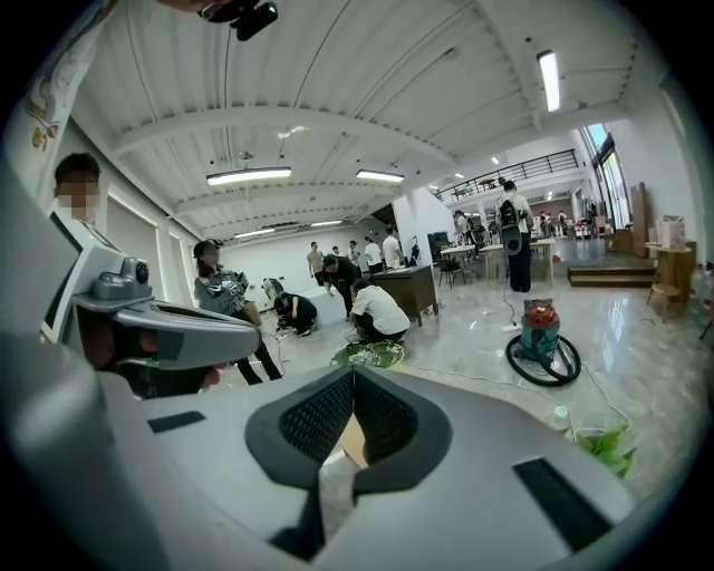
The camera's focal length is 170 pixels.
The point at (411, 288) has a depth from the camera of 2.1 m.
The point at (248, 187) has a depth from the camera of 2.4 m.
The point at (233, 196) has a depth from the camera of 2.6 m.
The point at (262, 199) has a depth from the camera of 3.3 m.
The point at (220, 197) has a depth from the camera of 2.5 m.
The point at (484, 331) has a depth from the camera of 1.6 m.
